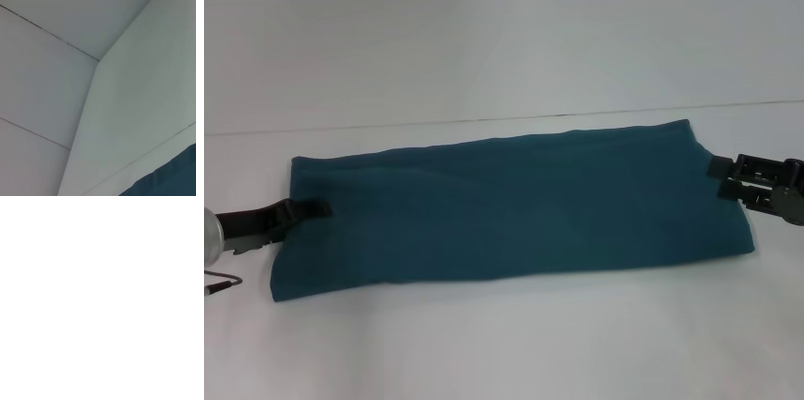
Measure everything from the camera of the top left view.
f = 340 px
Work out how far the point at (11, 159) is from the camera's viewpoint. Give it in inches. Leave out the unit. 40.7
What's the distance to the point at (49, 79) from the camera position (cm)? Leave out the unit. 119.6
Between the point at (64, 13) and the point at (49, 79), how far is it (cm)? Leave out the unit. 22.8
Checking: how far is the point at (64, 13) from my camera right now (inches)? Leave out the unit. 45.8
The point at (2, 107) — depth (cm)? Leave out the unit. 108.4
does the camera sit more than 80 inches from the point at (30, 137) No
